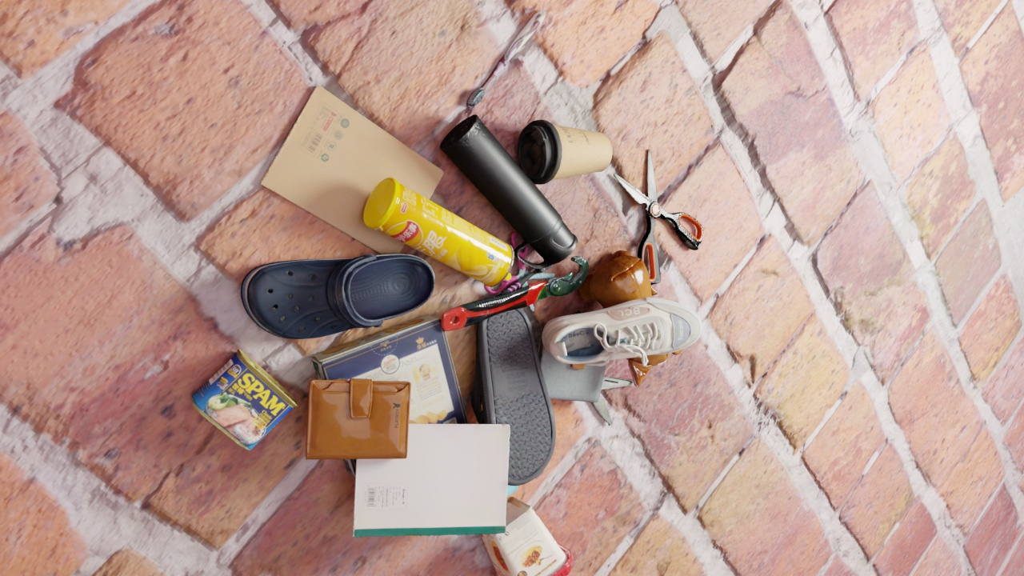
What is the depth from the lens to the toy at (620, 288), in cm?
118.2
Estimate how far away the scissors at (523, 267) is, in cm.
112.1
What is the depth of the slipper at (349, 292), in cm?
94.7
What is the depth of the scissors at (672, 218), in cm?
124.1
